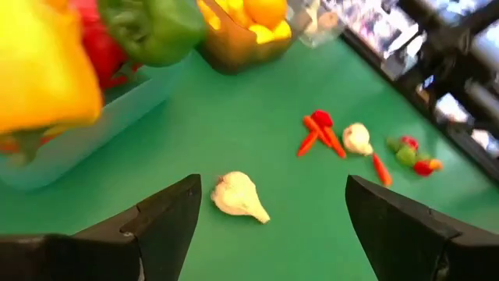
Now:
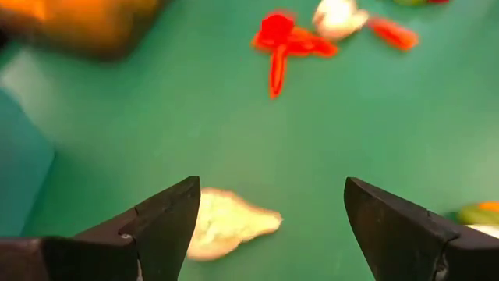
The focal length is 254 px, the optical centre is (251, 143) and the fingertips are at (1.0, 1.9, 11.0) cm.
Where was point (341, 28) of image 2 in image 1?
[357, 146]
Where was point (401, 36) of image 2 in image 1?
[385, 175]
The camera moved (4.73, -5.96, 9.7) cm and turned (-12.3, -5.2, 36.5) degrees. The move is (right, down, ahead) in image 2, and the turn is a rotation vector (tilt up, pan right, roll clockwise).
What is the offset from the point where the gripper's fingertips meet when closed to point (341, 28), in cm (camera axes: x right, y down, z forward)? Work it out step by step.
Same point in image 1: (357, 146)
Lens distortion: small, but the shift is too small to rely on once the turn is undone
Depth ~ 26.0 cm
Right of the camera = (x - centre x) * depth / focal length = (341 - 251) * 26.0 / 254 = 9.2 cm
Down from the camera = (y - centre y) * depth / focal length = (28 - 143) * 26.0 / 254 = -11.8 cm
From the fingertips = (right, down, depth) - fingertips = (9.2, -11.8, 26.0) - (1.0, 1.9, 11.0) = (8.2, -13.7, 15.0) cm
Between the fingers? no
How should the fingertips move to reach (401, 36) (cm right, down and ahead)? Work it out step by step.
Same point in image 1: (385, 175)
Lens distortion: small
Without the rotation = (385, 175) rotated by (12.3, 5.2, -36.5) degrees = (394, 23)
Parallax in y = 23 - 36 = -13 px
Pixels from centre = 23 - 143 = -120 px
Depth = (focal length * move down - pixels from centre * move ahead) / parallax = (254 * (-5.96) - (-120) * 9.7) / (-13) = (-1513.84 - (-1164)) / (-13) = -349.84 / (-13) = 26.9 cm
Right of the camera ~ 16.0 cm
Down from the camera ~ -11.5 cm
From the fingertips = (right, down, depth) - fingertips = (16.0, -11.5, 26.9) - (1.0, 1.9, 11.0) = (15.0, -13.4, 15.9) cm
Between the fingers? no
